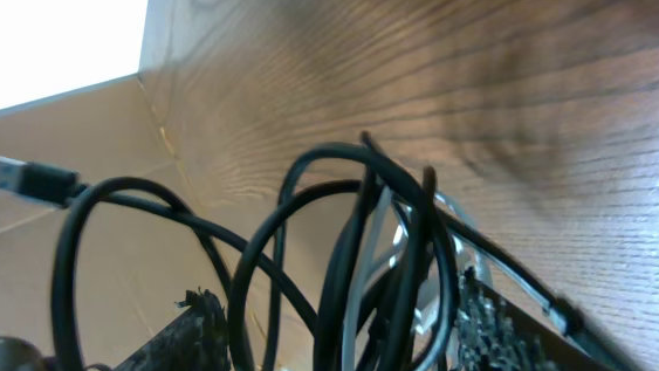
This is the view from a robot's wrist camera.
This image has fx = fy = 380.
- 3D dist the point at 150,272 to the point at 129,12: 55.2 cm
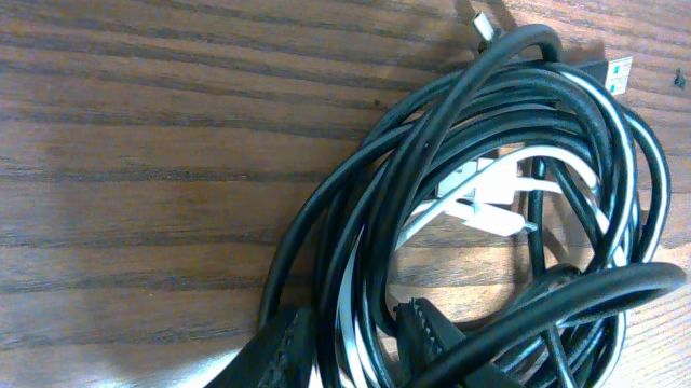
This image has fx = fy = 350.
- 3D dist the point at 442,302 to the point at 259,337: 6.7 cm
